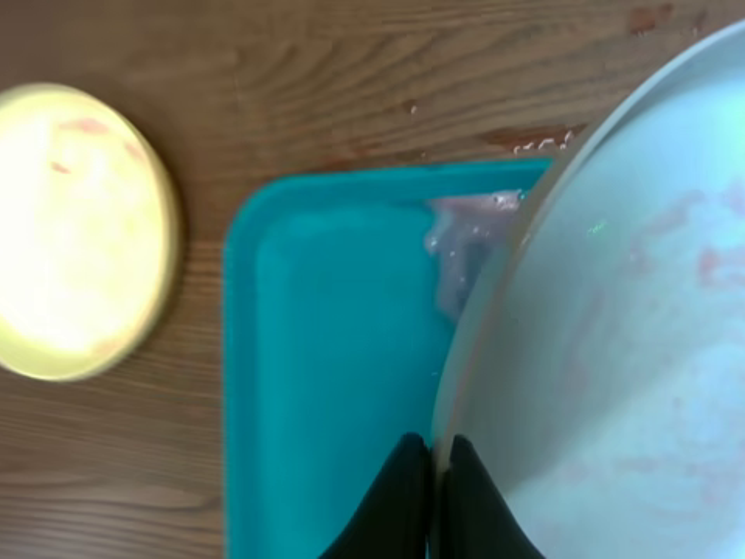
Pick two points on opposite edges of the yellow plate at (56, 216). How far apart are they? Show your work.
Actual span ≈ 19.1 cm
Edges: (57, 86), (57, 379)
Span in the image = 379 - 86 = 293 px
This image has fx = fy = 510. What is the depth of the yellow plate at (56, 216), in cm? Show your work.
Distance from the camera = focal length * actual span / span in the image = 510 * 19.1 / 293 = 33.2 cm
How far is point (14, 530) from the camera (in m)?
0.353
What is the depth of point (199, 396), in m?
0.319
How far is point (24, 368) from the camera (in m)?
0.334
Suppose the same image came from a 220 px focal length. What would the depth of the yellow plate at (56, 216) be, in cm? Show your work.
Distance from the camera = focal length * actual span / span in the image = 220 * 19.1 / 293 = 14.3 cm
